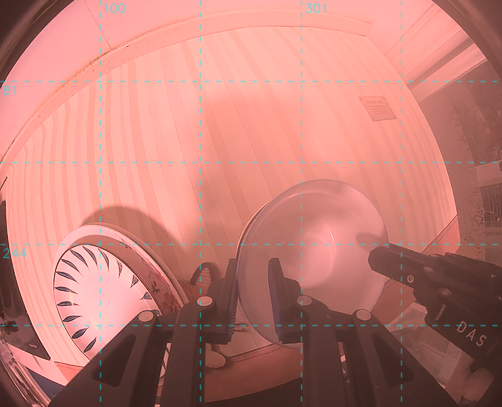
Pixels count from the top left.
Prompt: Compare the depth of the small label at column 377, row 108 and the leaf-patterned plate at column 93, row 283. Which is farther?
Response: The small label

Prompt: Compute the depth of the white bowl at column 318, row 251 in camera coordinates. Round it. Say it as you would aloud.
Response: Fourteen centimetres

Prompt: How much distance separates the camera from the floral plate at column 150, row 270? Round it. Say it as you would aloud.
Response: Seventeen centimetres

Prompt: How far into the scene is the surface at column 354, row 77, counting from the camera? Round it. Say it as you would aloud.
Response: Twenty-six centimetres

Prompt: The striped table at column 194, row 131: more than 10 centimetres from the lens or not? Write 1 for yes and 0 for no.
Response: 1

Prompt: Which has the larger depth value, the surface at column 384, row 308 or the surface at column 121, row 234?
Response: The surface at column 384, row 308

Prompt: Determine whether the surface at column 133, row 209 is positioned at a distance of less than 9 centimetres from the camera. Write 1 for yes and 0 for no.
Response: 0

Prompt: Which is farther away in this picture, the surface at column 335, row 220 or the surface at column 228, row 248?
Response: The surface at column 228, row 248

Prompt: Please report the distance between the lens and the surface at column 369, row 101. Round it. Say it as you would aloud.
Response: Twenty-six centimetres

